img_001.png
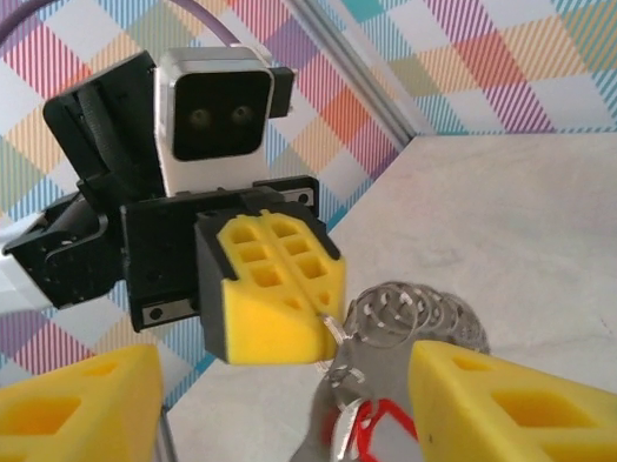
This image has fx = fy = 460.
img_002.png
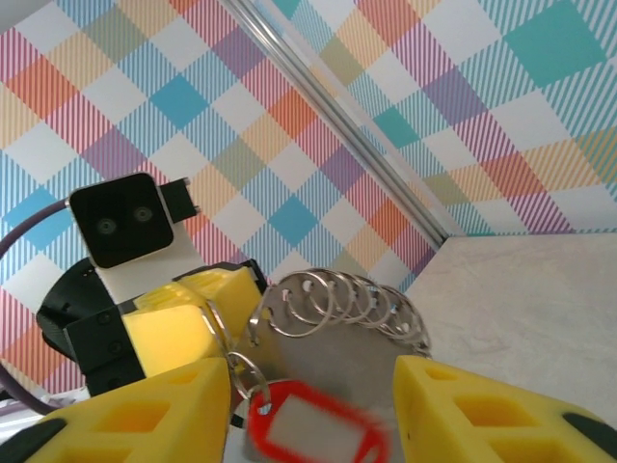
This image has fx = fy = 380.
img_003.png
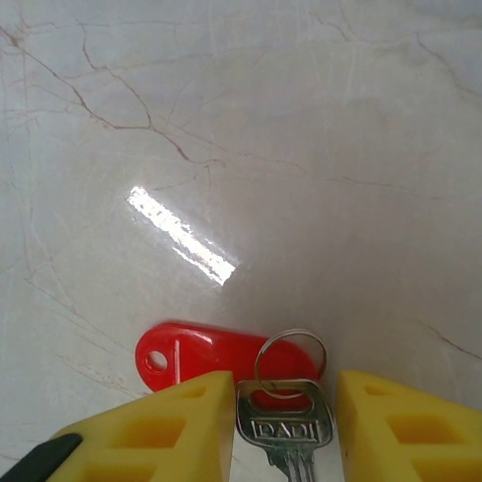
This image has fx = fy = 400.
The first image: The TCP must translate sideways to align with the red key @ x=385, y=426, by 0.033 meters right.
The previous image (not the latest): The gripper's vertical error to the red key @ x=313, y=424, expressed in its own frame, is 0.025 meters down.
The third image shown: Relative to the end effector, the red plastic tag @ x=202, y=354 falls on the left.
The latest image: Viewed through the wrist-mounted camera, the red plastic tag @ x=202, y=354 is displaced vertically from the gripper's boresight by 0.004 meters up.
